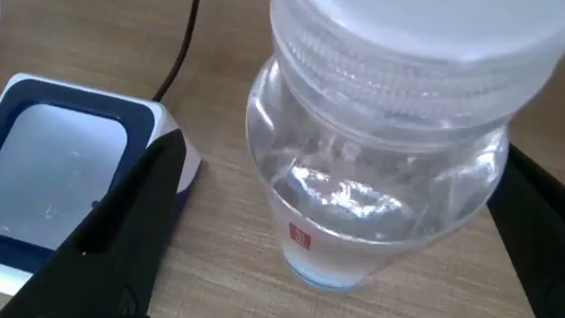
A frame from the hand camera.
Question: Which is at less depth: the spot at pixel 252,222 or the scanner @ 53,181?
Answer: The scanner @ 53,181.

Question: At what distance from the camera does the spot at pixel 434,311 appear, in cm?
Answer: 22.0 cm.

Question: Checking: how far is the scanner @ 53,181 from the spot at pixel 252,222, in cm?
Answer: 11.7 cm.

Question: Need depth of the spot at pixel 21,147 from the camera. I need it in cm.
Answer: 19.7 cm.

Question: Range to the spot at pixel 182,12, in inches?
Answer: 13.1 in.

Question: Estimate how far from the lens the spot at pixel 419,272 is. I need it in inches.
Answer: 9.1 in.

